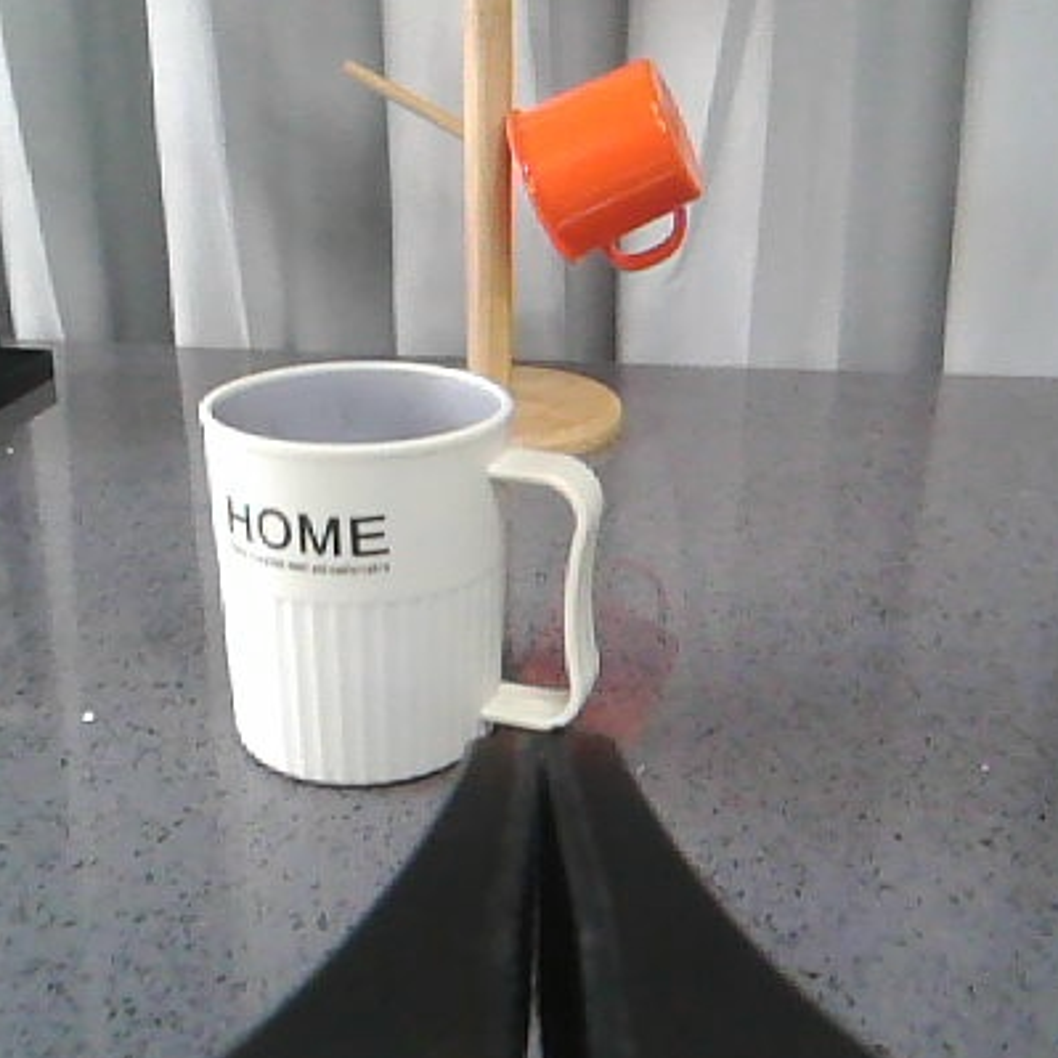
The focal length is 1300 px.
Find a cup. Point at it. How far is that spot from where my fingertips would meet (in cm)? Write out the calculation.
Where the fingertips would meet: pixel (568, 874), depth ≈ 11.7 cm
Cup: pixel (359, 473), depth ≈ 31.2 cm
Forward = object depth − fingertip depth = 31.2 − 11.7 = 19.5 cm
Right of the fingertips ≈ -4.5 cm
Down from the fingertips ≈ -4.2 cm
Straight-line distance = √(forward² + right² + down²) = √(19.5² + (-4.5)² + (-4.2)²) = 20.4 cm
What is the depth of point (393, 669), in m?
0.335
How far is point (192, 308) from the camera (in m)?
0.789
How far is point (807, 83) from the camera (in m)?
0.684
